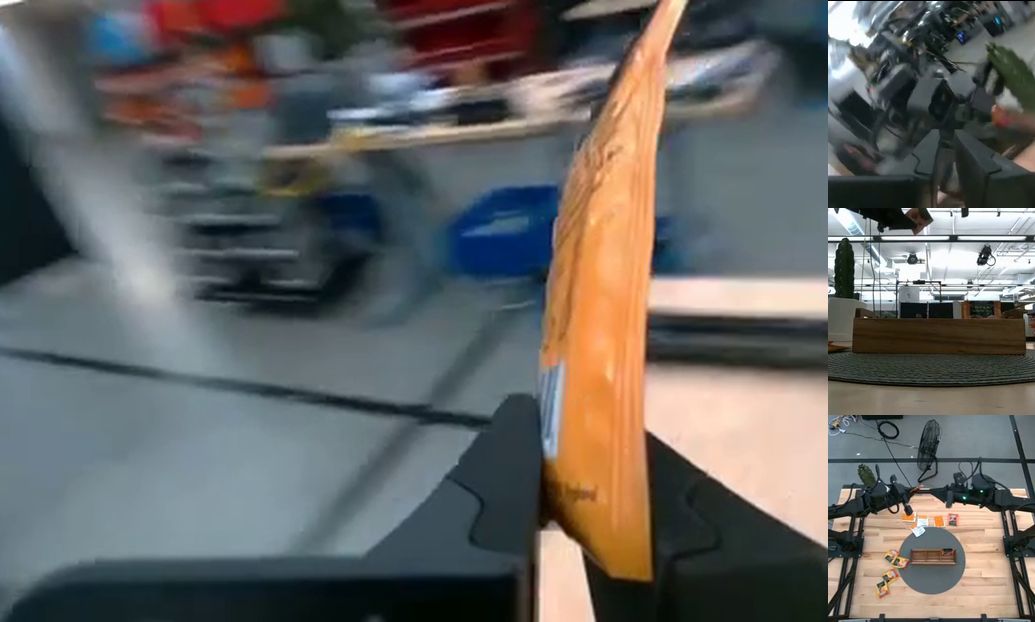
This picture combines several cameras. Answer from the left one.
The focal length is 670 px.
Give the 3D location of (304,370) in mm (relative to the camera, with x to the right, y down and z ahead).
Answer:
(-425, 238, 2737)

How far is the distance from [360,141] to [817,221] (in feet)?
6.062

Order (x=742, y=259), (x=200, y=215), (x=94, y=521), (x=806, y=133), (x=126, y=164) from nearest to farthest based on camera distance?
(x=94, y=521) → (x=742, y=259) → (x=200, y=215) → (x=806, y=133) → (x=126, y=164)

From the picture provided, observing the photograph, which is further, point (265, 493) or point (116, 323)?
point (116, 323)

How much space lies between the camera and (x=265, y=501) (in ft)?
6.831

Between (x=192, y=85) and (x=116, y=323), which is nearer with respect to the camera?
(x=192, y=85)

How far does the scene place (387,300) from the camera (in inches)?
116.13

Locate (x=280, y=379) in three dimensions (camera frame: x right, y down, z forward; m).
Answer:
(-0.519, 0.269, 2.725)

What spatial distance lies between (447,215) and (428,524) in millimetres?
3471

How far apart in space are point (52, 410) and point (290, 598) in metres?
3.454

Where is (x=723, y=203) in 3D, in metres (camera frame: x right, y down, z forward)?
(1.442, -0.502, 2.959)

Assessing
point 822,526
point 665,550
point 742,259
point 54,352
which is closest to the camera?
point 665,550

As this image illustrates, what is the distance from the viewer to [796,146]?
330.2cm

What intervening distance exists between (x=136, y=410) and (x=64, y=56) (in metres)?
2.829

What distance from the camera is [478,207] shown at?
10.660 feet

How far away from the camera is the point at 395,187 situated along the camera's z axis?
2851 mm

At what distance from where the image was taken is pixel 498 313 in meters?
2.676

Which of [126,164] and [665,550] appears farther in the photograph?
[126,164]

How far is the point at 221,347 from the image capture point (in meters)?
3.143

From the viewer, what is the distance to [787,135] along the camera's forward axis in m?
3.458

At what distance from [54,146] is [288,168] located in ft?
8.796

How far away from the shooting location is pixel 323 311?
10.473 feet

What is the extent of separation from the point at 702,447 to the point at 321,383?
2149 millimetres
